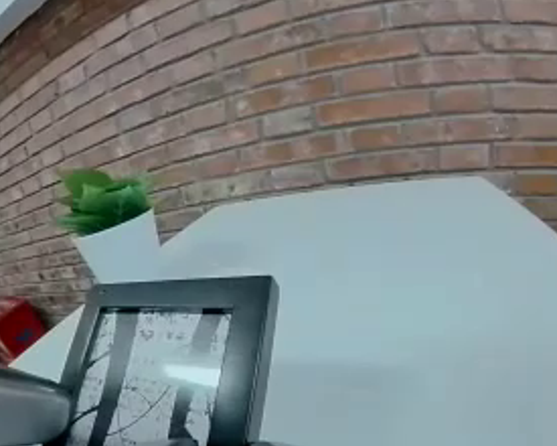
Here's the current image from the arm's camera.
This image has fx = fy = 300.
measured depth of pixel (x=345, y=205) (inches): 21.3
range to pixel (x=183, y=258) (inches): 17.7
range to pixel (x=316, y=284) (inches): 11.7
pixel (x=308, y=303) distance from viewpoint (inches): 10.6
pixel (x=347, y=94) observed depth (inches): 25.2
depth reading for pixel (x=266, y=294) (inches): 4.8
pixel (x=158, y=311) depth estimate (inches): 4.9
pixel (x=266, y=294) to pixel (x=345, y=205) straight line (inches): 17.3
